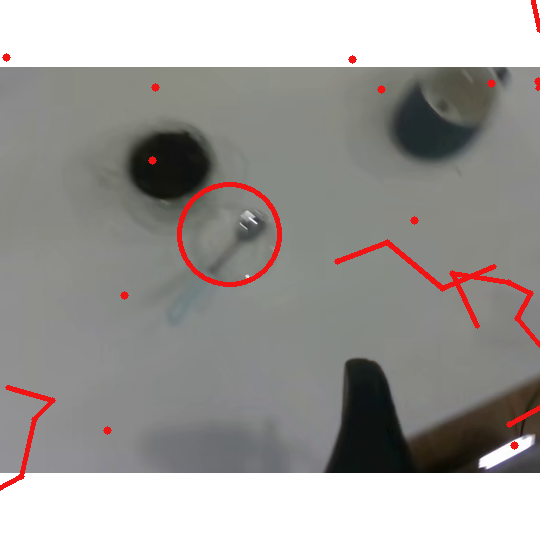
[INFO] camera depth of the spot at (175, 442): 528 millimeters
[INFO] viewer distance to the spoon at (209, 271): 576 millimeters
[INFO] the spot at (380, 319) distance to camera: 574 millimeters
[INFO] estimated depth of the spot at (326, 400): 548 millimeters
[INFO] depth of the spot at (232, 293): 571 millimeters
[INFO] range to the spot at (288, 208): 601 millimeters
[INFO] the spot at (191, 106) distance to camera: 627 millimeters
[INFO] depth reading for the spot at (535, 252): 605 millimeters
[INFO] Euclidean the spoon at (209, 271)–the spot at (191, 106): 195 millimeters
